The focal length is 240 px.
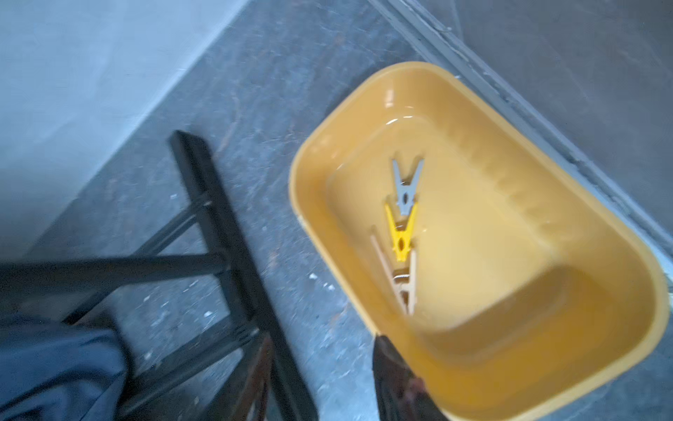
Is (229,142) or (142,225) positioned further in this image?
(142,225)

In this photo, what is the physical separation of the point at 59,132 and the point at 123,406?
0.40m

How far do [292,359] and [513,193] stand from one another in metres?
0.27

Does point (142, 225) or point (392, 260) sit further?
point (142, 225)

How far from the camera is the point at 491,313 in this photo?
20.9cm

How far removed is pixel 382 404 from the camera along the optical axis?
88 mm

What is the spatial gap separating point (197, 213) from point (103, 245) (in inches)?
10.25

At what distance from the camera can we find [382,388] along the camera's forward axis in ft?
0.28

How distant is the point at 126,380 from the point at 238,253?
0.27m

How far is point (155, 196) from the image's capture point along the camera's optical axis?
1.260 ft

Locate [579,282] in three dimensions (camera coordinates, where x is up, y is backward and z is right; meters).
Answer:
(-0.053, -0.186, 0.202)

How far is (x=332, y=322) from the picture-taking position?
0.26 m

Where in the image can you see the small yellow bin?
(510,174)

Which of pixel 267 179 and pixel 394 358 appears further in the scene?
pixel 267 179

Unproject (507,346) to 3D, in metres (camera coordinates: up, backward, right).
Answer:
(-0.107, -0.199, 0.155)

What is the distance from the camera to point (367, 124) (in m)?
0.25

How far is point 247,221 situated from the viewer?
1.038 ft

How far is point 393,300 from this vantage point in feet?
0.77
